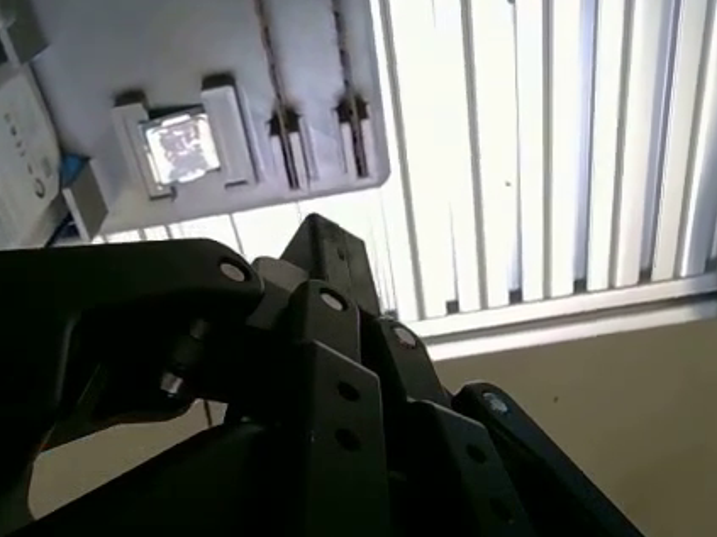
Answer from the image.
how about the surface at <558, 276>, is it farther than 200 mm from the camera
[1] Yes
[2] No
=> 1
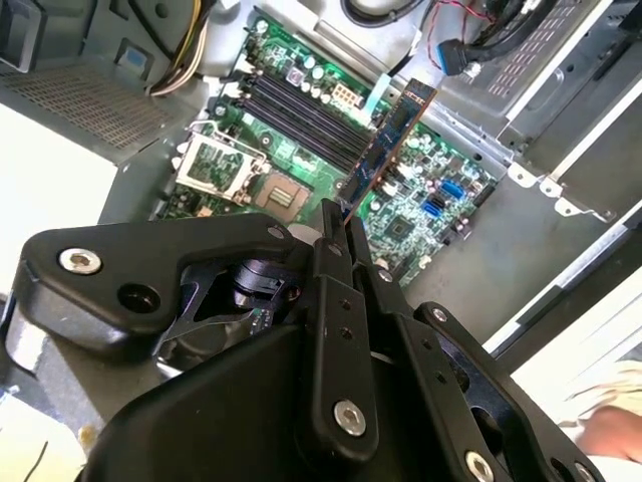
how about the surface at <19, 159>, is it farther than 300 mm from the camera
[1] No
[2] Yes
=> 1
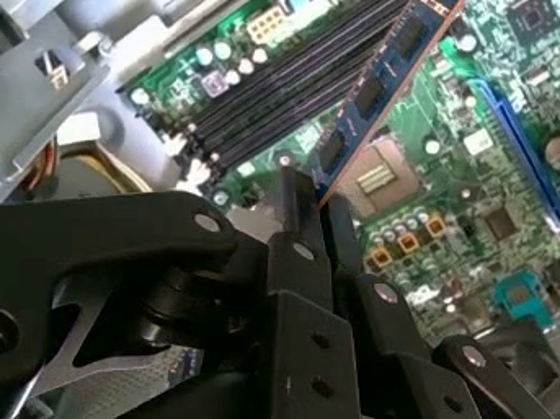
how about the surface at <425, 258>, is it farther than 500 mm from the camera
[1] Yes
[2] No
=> 2
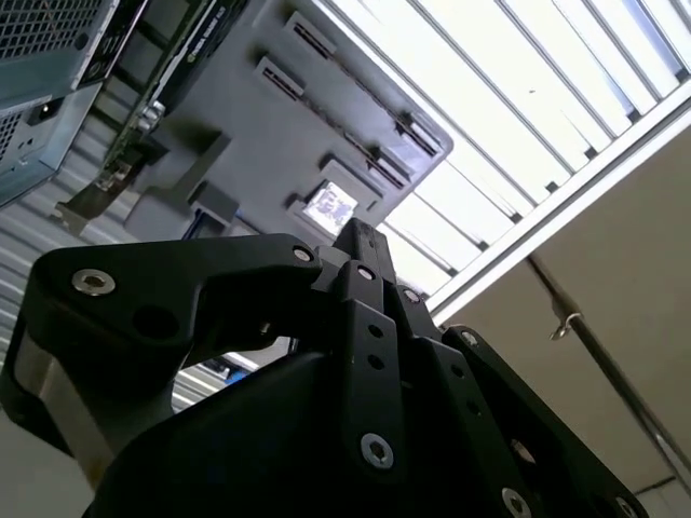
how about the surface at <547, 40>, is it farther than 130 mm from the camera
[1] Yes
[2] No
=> 1
